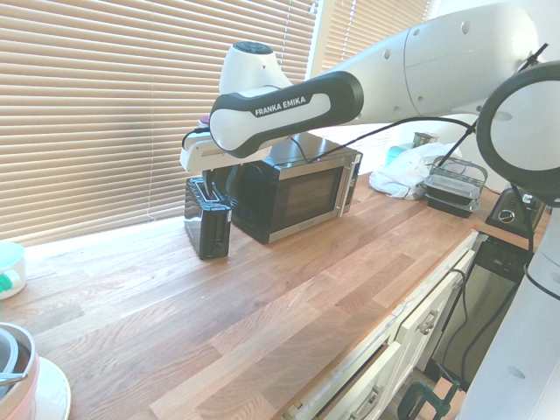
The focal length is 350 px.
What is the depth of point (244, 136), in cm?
51.0
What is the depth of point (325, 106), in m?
0.430
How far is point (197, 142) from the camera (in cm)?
65.5
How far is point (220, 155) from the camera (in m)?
0.710
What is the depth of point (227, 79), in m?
0.595
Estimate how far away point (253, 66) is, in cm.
57.0
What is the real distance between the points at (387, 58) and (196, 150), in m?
0.388
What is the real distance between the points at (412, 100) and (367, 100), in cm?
5.1
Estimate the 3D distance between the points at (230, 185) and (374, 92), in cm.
48.1
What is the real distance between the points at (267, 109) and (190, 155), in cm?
24.8
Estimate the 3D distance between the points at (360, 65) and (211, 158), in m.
0.377
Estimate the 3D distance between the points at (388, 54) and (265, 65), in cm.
23.2
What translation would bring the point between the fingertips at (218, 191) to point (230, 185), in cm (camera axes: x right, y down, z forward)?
2.8, -1.3, 0.5
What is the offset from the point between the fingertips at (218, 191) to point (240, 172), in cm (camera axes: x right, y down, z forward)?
5.4, -4.0, -2.4
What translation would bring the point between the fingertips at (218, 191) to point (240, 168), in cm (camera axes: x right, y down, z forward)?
5.5, -4.9, -3.6
